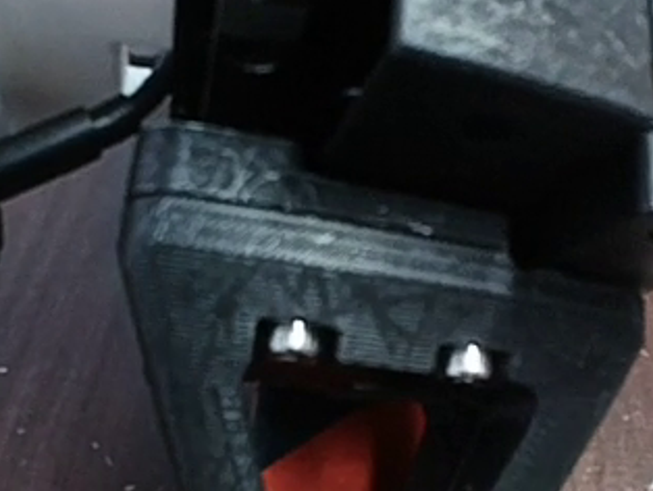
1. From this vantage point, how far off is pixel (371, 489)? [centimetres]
11.9 centimetres
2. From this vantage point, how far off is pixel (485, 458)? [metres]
0.087 metres
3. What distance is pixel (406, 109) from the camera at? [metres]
0.063 metres
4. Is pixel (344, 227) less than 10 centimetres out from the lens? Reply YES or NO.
YES
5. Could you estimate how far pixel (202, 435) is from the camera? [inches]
2.9 inches
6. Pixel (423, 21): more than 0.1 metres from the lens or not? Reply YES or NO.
NO
